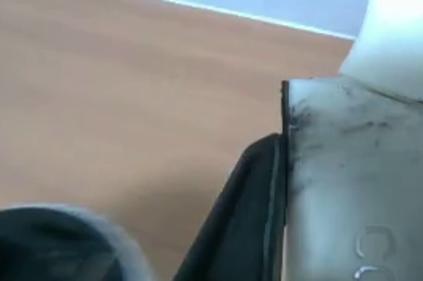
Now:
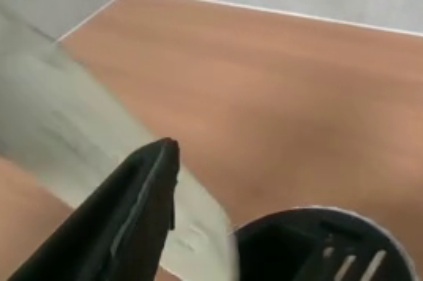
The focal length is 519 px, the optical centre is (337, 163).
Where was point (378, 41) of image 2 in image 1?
[169, 19]
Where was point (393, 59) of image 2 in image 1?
[185, 38]
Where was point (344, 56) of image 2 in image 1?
[131, 33]
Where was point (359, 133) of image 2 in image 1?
[143, 119]
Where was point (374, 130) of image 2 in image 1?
[161, 115]
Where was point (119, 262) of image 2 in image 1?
on the gripper
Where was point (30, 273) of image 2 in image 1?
on the gripper
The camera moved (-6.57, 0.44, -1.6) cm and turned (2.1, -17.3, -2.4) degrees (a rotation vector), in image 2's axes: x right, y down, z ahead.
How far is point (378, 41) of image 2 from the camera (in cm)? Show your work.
In image 1: (169, 19)
Lens distortion: small
Without the rotation = (169, 19) rotated by (-2.1, 17.3, 2.4) degrees = (337, 42)
Shift in x = 337 - 378 = -41 px
Pixels from centre = 337 - 337 = 0 px
Depth = (focal length * move right - pixels from centre * move ahead) / shift = (519 * (-6.57) - 0 * (-1.6)) / (-41) = (-3409.83 - 0) / (-41) = -3409.83 / (-41) = 83.2 cm
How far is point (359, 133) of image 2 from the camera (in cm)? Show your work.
In image 1: (143, 119)
Lens distortion: small
Without the rotation = (143, 119) rotated by (-2.1, 17.3, 2.4) degrees = (310, 136)
Shift in x = 310 - 359 = -49 px
Pixels from centre = 310 - 337 = -27 px
Depth = (focal length * move right - pixels from centre * move ahead) / shift = (519 * (-6.57) - (-27) * (-1.6)) / (-49) = (-3409.83 - 43.2) / (-49) = -3453.03 / (-49) = 70.5 cm
